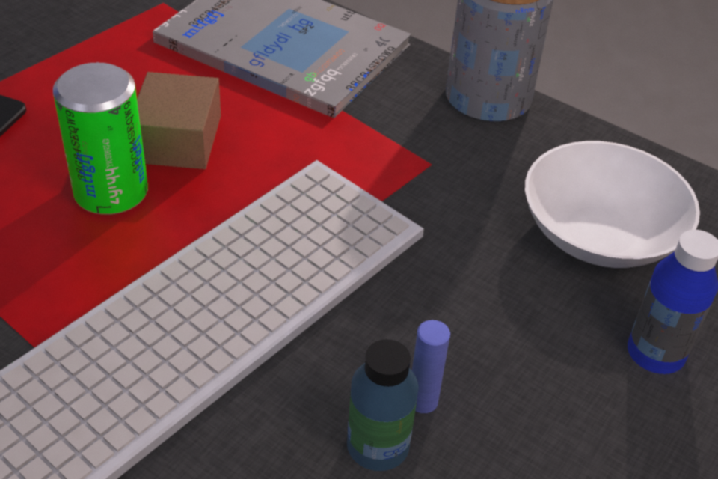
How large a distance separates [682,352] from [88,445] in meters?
0.452

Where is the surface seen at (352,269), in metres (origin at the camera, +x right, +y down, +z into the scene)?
(-0.005, 0.025, 0.849)

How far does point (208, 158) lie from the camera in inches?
37.71

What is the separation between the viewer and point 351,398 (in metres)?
0.700

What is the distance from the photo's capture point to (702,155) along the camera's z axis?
7.550 ft

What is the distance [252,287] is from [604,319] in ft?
0.962

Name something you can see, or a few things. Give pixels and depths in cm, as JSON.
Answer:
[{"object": "keyboard", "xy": [192, 328], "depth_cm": 79.2}, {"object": "bottle", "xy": [382, 407], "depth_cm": 67.9}]

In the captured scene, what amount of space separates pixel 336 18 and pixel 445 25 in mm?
1558

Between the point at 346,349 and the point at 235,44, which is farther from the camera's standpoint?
the point at 235,44

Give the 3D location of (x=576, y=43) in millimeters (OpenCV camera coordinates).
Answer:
(557, -503, 2598)

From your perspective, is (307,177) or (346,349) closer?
(346,349)

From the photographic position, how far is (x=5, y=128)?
97.0 cm

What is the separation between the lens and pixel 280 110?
102.0cm

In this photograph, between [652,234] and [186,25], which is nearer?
[652,234]

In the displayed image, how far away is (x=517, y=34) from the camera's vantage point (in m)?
0.945

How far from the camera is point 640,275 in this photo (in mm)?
882

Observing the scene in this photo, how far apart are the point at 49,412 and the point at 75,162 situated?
23.1 cm

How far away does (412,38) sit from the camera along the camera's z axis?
112.4cm
